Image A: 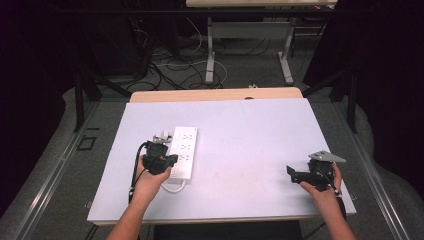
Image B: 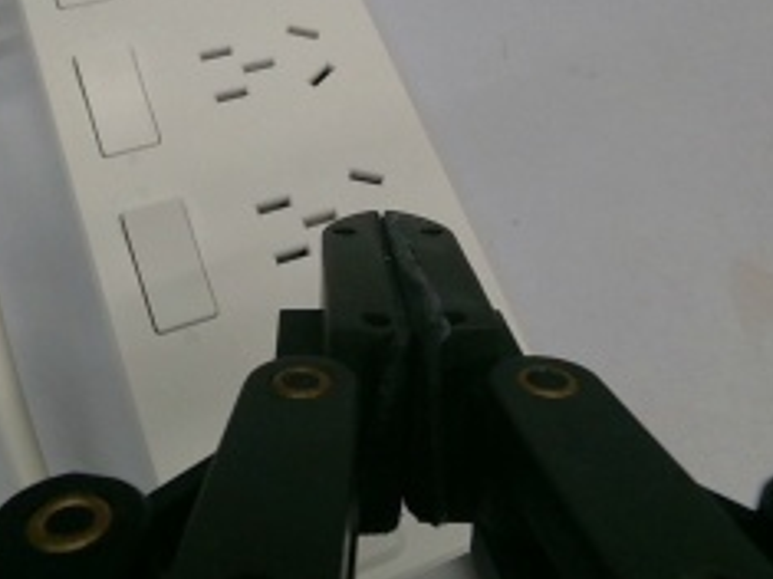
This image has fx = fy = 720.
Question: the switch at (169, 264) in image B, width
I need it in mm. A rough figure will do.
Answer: around 13 mm

